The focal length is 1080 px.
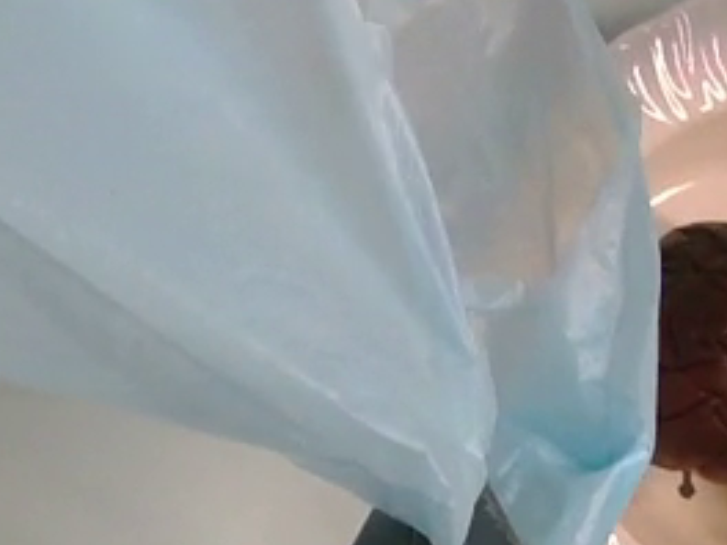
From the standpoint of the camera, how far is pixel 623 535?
29.2 cm

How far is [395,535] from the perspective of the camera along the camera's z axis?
0.114 m

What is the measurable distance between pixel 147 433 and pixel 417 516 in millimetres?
174

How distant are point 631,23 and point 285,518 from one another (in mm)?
182

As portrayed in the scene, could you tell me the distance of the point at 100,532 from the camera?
0.279 meters

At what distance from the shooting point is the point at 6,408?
27.3 centimetres

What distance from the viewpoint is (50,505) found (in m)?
0.276

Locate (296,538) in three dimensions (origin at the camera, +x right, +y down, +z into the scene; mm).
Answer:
(-18, 74, 295)

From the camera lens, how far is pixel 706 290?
27.0cm

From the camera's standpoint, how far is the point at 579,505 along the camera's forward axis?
151 millimetres

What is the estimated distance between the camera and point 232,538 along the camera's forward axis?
29.0 centimetres

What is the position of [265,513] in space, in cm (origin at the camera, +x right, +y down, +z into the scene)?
(-2.6, 6.6, 29.2)

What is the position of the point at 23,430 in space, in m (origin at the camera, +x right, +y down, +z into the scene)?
(-0.085, 0.040, 0.274)

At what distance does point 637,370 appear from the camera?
0.562ft
